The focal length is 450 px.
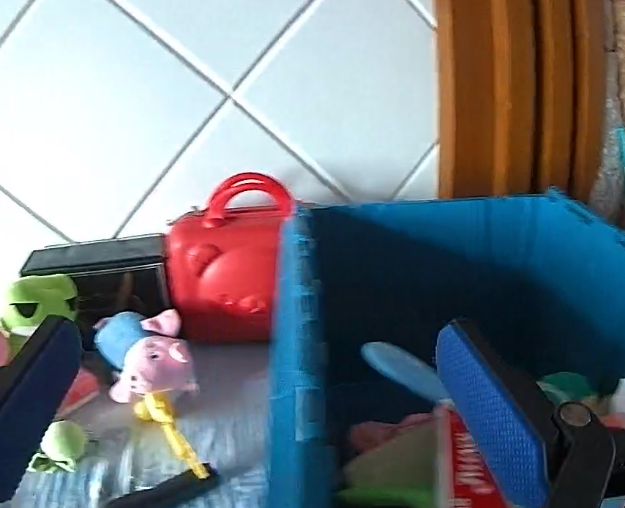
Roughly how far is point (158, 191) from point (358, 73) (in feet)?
1.536

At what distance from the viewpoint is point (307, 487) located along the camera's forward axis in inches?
7.69

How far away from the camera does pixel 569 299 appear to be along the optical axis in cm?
54.3

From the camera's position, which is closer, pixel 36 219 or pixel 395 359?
pixel 395 359

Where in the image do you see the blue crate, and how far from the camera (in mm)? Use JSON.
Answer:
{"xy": [300, 394], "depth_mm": 259}

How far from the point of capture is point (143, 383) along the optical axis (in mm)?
571

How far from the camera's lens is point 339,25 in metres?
0.813

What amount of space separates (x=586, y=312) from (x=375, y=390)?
0.335 m

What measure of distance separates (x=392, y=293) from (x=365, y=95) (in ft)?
1.461

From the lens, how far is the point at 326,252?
2.064 feet

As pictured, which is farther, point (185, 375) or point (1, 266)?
point (1, 266)

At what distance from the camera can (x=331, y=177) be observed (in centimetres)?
92.9

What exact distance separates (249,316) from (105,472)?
356 millimetres

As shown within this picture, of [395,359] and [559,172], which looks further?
[559,172]

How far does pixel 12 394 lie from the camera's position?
0.074 m

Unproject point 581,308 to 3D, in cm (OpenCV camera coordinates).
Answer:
(35.3, 8.2, 51.3)

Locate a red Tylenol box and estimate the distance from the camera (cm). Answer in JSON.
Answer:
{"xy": [468, 489], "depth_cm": 20.5}

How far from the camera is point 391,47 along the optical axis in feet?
2.832

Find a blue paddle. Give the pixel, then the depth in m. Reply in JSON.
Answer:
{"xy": [402, 368], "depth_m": 0.292}

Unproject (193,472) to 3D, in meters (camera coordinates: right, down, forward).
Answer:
(-0.139, 0.279, 0.505)
